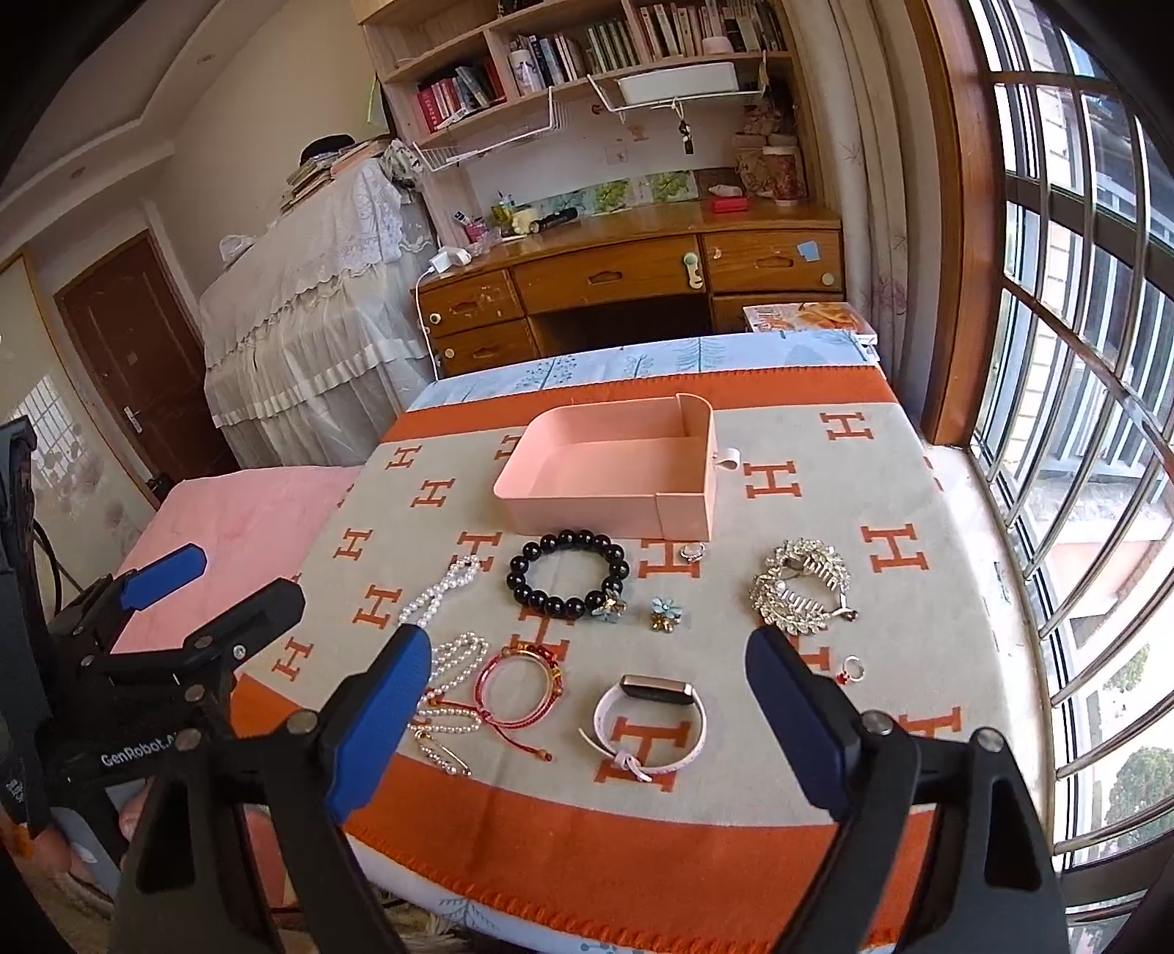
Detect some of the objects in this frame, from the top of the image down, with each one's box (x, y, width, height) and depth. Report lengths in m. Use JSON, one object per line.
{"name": "wooden desk", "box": [420, 201, 425, 174], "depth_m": 1.153}
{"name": "pink plastic box", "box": [494, 393, 245, 148], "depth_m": 0.412}
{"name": "black bead bracelet", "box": [506, 529, 124, 90], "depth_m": 0.318}
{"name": "silver ring", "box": [678, 542, 29, 22], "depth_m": 0.326}
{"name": "white pearl necklace", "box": [398, 557, 91, 219], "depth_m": 0.313}
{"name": "red bracelet", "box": [464, 643, 99, 119], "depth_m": 0.295}

